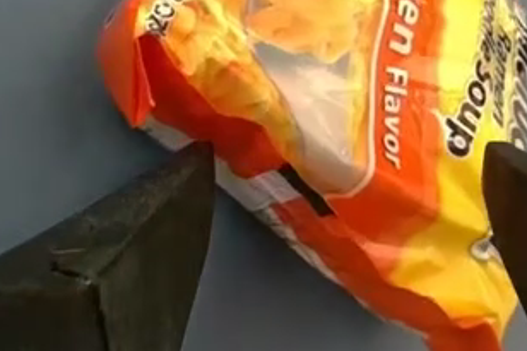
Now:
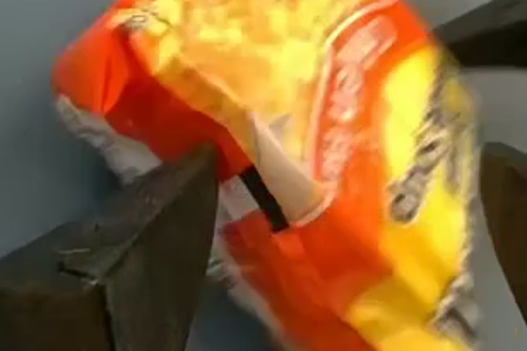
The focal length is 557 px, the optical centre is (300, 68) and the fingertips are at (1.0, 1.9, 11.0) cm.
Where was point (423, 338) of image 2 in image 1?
[471, 265]
